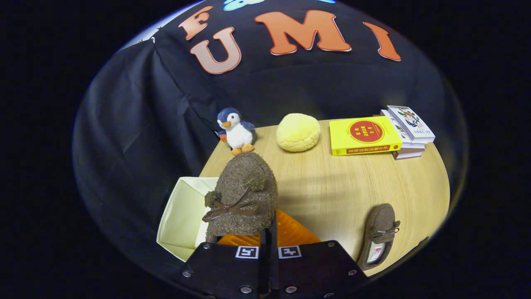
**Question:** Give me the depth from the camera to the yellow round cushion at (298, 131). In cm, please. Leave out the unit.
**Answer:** 44.6

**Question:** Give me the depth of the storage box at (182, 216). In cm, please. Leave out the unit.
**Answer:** 31.3

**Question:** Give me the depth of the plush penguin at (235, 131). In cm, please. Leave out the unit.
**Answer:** 55.7

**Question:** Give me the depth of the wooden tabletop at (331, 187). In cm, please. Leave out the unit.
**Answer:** 37.2

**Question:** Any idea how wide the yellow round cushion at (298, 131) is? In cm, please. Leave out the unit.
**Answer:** 16.1

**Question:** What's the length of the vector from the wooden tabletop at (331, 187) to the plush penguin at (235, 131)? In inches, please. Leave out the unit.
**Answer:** 17.5

